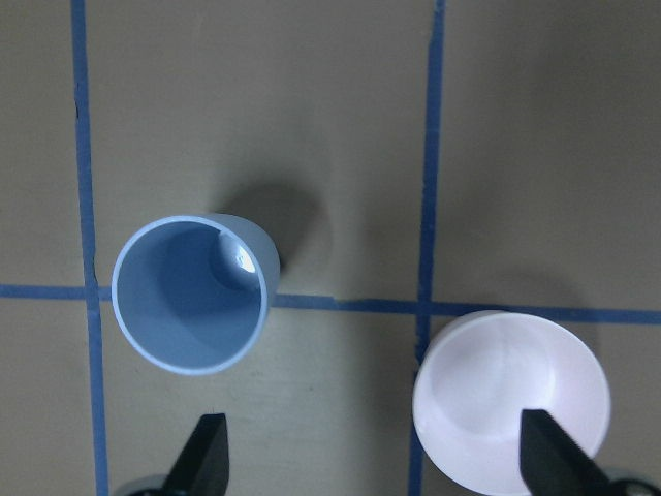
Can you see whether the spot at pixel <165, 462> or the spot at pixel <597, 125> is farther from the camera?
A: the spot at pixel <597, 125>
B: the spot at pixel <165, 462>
B
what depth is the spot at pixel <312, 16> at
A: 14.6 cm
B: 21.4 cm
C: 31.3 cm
C
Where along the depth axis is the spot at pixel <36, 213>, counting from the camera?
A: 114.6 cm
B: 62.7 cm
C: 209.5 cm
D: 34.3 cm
D
